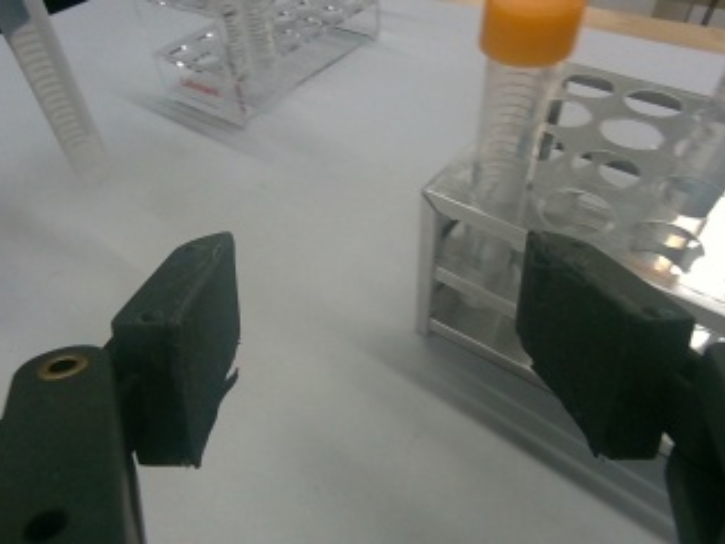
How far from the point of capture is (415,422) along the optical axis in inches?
6.93

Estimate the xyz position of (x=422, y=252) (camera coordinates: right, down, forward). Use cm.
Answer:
(2.0, -0.7, 16.8)

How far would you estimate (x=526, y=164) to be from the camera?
13.6cm

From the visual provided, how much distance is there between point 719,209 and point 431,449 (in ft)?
0.367

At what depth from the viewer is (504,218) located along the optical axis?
141 millimetres

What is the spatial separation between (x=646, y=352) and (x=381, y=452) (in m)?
0.114

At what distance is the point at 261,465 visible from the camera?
167mm

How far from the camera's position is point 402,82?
342mm

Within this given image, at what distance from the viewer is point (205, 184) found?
0.273 metres

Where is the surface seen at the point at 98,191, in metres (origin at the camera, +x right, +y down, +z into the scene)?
(-0.150, -0.046, 0.273)

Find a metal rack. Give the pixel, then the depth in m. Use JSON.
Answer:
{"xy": [658, 193], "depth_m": 0.143}

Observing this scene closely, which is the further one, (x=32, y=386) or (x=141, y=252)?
(x=141, y=252)

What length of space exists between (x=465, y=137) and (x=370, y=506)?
215 mm

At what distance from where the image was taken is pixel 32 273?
23.2 centimetres

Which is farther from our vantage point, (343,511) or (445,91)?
(445,91)

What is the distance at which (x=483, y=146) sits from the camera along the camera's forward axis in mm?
135

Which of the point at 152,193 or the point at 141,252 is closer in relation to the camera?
the point at 141,252

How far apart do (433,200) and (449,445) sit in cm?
8.4
